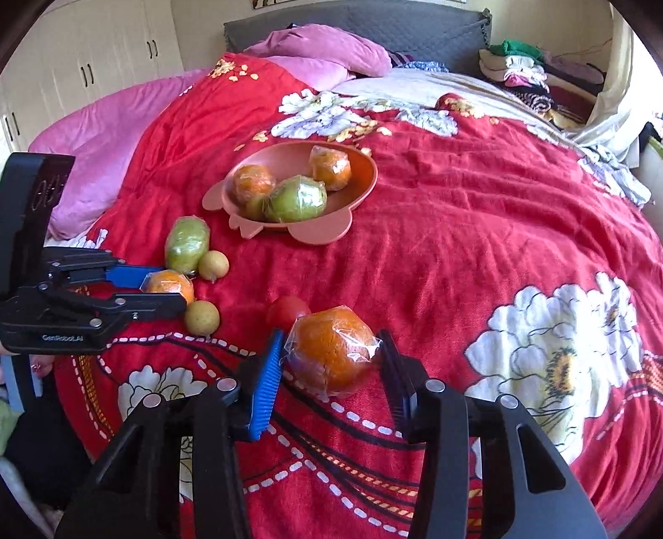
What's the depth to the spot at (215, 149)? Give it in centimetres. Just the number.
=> 33
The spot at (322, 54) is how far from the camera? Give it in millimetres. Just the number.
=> 676
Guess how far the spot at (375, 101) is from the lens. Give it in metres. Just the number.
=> 0.47
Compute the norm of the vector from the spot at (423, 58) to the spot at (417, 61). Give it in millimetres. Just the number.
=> 102
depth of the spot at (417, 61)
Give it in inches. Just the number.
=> 50
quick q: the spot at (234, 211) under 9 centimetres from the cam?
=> no
